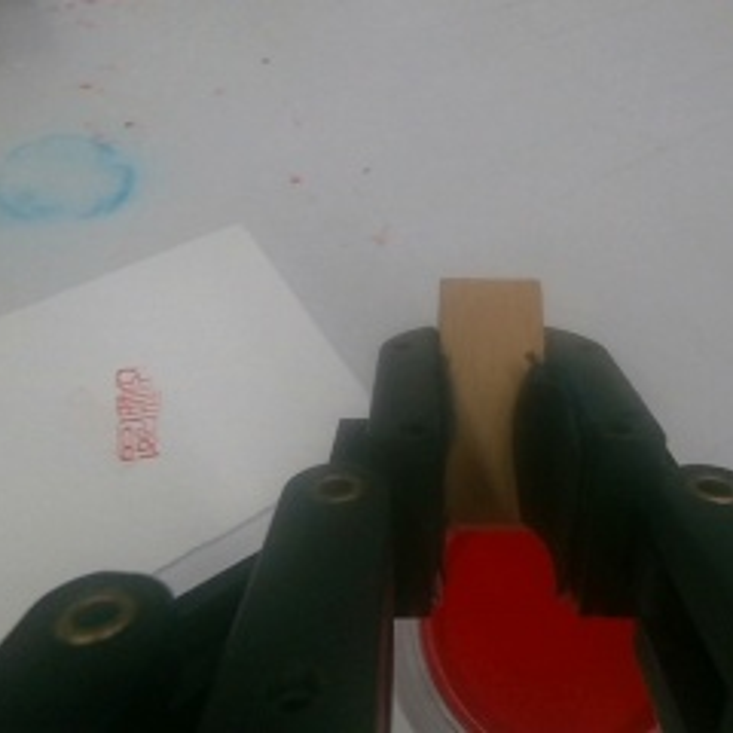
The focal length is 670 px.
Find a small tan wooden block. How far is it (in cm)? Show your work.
Location: (490, 309)
Endpoints: (491, 282), (491, 523)
Span in pixels = 523 − 282 = 241 px
Physical span ≈ 4.1 cm
Distance from the camera = focal length × physical span / span in pixels = 670 × 4.1 / 241 = 11.4 cm
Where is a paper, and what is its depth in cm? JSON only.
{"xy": [59, 447], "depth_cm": 19.6}
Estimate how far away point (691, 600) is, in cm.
6.3
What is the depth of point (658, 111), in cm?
32.2
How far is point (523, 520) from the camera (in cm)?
9.9
